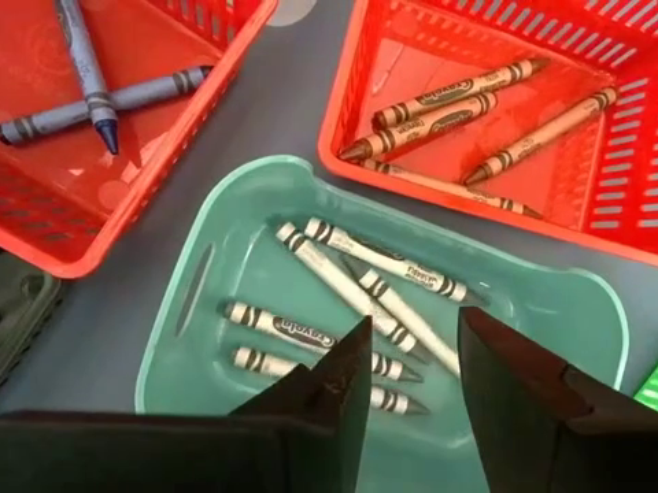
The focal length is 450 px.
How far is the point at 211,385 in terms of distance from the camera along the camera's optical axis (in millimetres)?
182

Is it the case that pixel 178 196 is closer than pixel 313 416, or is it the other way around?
pixel 313 416

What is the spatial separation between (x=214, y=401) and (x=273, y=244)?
0.07 meters

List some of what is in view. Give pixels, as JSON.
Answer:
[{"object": "green tray", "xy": [210, 260]}]

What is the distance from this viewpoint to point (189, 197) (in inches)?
7.59

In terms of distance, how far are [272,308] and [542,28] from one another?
0.18 meters

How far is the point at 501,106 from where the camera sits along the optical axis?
207 mm

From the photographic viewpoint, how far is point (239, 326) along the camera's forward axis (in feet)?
0.62

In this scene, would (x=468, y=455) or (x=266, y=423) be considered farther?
(x=468, y=455)

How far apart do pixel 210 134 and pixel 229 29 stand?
4.3cm

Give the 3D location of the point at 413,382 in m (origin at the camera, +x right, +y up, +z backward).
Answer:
(0.038, -0.062, -0.197)

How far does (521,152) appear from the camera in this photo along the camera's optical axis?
20.1 cm

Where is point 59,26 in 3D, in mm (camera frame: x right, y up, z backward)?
(-109, 89, -188)

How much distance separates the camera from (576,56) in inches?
8.22

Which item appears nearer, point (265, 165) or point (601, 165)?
point (265, 165)

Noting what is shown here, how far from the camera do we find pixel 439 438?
19.4 cm

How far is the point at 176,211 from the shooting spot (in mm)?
192

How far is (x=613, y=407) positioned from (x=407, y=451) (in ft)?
0.48
